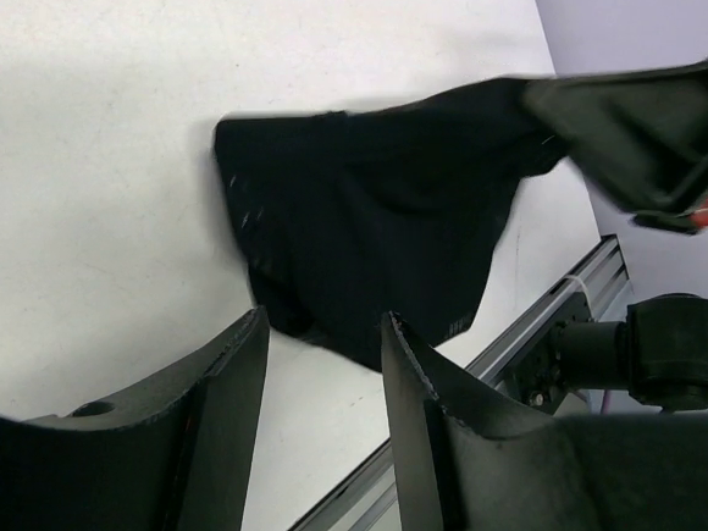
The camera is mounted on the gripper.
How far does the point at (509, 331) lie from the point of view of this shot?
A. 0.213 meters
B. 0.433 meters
B
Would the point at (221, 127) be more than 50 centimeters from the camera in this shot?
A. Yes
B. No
B
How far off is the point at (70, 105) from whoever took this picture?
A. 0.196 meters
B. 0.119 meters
A
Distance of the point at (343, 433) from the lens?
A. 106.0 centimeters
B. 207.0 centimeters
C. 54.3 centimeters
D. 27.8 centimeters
D
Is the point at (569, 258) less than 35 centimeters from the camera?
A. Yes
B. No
B
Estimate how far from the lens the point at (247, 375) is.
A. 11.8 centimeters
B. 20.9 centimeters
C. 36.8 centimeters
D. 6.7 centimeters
A
